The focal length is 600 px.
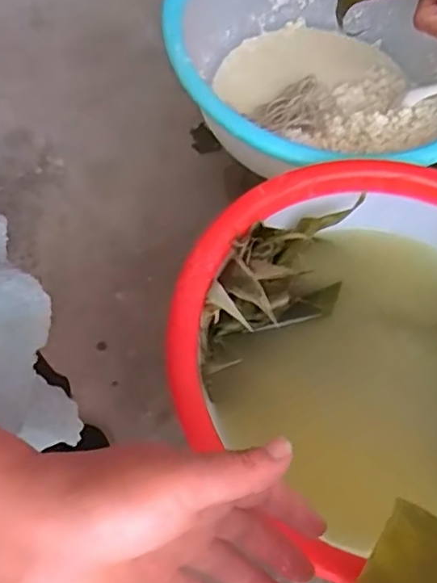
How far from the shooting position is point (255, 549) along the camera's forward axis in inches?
12.50

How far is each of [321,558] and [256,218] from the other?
0.277m

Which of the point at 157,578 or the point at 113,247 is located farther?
the point at 113,247

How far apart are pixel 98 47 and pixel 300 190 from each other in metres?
0.696

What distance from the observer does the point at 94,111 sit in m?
1.049

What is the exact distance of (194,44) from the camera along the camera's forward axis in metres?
0.740

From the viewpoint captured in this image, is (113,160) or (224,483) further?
(113,160)

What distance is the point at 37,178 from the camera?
3.281ft

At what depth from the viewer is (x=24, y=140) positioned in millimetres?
1034

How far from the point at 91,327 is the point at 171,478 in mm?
681

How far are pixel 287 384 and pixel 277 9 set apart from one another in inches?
19.15

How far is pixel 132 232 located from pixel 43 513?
704 mm

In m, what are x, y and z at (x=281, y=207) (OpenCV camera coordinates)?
(0.056, -0.074, 0.539)

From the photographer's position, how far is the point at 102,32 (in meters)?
1.092

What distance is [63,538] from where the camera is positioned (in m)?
0.229

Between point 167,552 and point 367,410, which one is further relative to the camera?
point 367,410

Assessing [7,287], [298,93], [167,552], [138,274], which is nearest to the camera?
[167,552]

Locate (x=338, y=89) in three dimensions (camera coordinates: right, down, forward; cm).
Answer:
(14.5, -24.4, 73.8)

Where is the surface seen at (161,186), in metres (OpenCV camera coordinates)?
(-0.097, -0.178, 1.022)

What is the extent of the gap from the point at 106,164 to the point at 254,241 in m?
0.579

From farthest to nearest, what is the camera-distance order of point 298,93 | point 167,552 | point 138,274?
point 138,274
point 298,93
point 167,552

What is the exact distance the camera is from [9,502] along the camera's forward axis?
228mm

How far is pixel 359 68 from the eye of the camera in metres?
0.756
